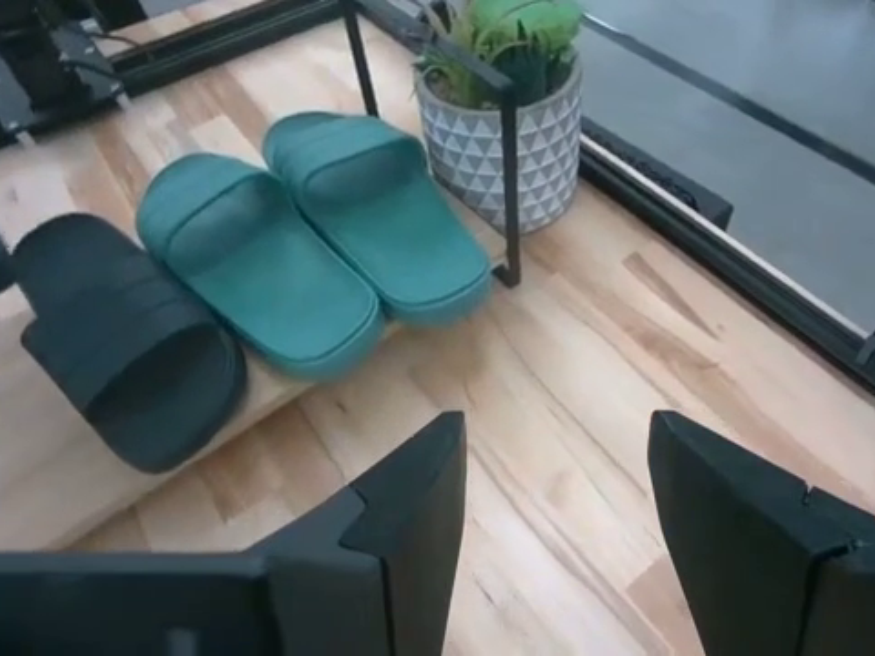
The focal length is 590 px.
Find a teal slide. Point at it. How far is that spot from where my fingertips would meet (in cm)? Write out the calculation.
Where the fingertips would meet: at (559, 430), depth ≈ 10.9 cm
Teal slide: at (349, 164), depth ≈ 43.4 cm
Ahead = object depth - fingertip depth = 43.4 - 10.9 = 32.5 cm
Right of the fingertips ≈ -12.3 cm
Down from the fingertips ≈ -14.0 cm
Distance = sqrt(ahead^2 + right^2 + down^2) = sqrt(32.5^2 + (-12.3)^2 + (-14.0)^2) = 37.5 cm
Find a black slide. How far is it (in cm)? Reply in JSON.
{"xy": [126, 339], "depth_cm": 35.0}
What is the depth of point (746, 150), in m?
1.910
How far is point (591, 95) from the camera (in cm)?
214.6
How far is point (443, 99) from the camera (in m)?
0.443
